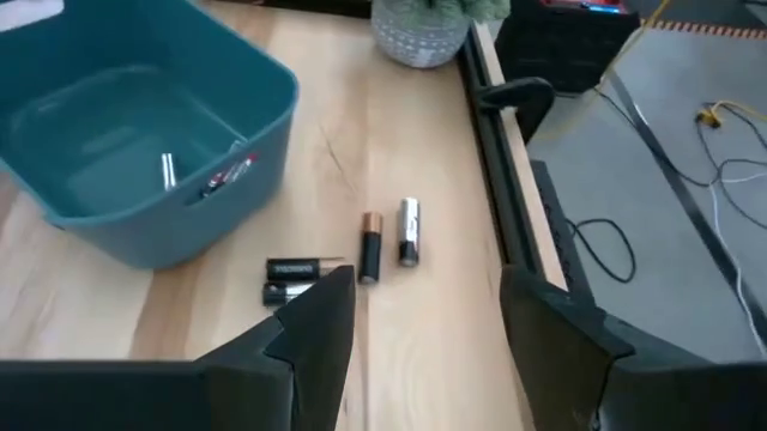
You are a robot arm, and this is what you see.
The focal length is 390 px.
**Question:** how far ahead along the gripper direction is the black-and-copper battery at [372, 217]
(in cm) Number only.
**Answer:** 15.3

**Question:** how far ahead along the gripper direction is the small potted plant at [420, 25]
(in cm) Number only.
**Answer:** 26.5

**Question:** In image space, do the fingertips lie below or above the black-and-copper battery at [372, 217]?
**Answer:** below

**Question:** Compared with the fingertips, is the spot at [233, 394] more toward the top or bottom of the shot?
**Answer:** bottom

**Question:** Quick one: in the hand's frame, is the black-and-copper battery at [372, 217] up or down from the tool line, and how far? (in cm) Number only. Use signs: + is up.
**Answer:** -3.8

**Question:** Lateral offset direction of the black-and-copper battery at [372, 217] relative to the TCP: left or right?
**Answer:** left

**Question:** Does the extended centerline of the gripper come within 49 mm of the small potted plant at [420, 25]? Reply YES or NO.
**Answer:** NO

